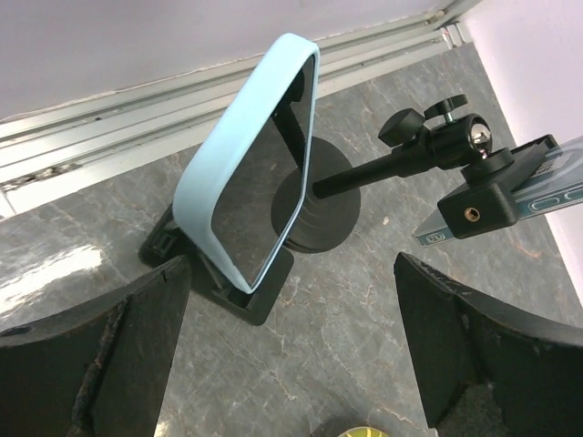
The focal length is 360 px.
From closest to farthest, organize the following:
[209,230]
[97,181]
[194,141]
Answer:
[209,230] → [97,181] → [194,141]

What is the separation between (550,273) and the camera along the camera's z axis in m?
0.562

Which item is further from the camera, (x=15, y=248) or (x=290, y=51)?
(x=15, y=248)

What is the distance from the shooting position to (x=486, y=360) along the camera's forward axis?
0.078 meters

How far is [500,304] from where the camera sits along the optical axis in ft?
0.307

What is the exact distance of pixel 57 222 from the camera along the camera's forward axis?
0.238m

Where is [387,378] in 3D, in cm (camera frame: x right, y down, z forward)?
(9.3, 16.2, 36.2)

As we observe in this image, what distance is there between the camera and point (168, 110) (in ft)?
1.042

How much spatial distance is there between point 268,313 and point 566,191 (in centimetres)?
22.1

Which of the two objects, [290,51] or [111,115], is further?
[111,115]

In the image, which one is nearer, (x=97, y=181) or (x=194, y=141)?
(x=97, y=181)

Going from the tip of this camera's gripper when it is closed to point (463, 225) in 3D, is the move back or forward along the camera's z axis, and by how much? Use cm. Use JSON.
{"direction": "forward", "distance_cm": 3.8}

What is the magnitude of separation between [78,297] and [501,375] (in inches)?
9.90

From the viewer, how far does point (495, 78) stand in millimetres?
569

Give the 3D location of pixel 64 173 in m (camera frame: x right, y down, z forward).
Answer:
(-0.172, -0.034, 0.261)

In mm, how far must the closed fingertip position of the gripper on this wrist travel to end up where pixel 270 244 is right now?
71

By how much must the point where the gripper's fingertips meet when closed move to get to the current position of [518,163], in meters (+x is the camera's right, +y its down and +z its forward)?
(0.120, -0.048, 0.039)

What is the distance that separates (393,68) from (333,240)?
0.249 m

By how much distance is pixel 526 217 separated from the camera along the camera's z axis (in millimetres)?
171

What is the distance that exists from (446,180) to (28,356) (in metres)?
0.471

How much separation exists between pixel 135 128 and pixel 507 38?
1.819 feet

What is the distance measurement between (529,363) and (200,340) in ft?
0.820

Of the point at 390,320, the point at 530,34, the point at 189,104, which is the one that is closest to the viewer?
the point at 189,104

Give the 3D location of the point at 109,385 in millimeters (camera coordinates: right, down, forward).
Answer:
(-45, 40, 86)

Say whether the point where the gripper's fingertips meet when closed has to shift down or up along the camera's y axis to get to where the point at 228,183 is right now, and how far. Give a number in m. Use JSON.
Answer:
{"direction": "up", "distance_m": 0.029}

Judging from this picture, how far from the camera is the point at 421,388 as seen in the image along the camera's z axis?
11.9 centimetres

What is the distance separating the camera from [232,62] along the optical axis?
0.376 m
